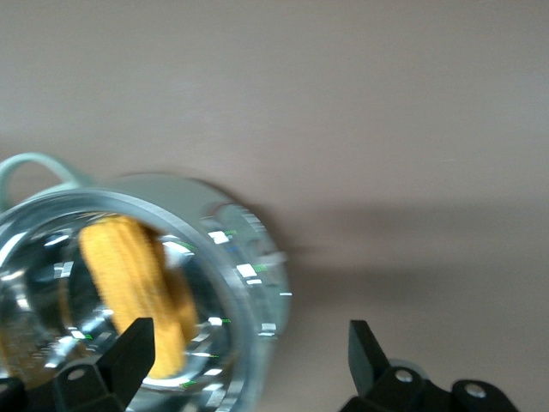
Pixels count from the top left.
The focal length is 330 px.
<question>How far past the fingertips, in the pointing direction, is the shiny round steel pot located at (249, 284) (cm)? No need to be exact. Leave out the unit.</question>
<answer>7</answer>
